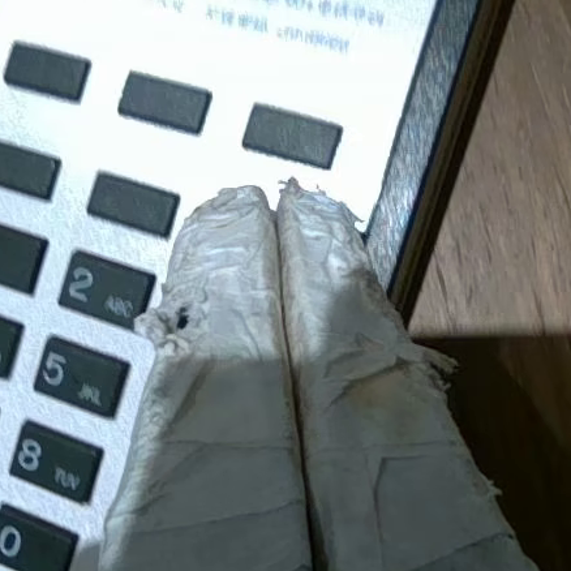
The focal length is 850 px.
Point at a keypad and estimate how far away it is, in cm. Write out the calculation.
Position in the image: (82, 376)
Endpoints: (39, 361), (121, 392)
Size in pixels = sqrt((121 - 39)^2 + (392 - 361)^2) = 88 px
Real size ≈ 1.4 cm
Depth = focal length * real size / size in pixels = 850 * 1.4 / 88 = 13.5 cm
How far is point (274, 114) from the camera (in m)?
0.129
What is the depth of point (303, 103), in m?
0.129
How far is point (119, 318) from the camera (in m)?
0.132
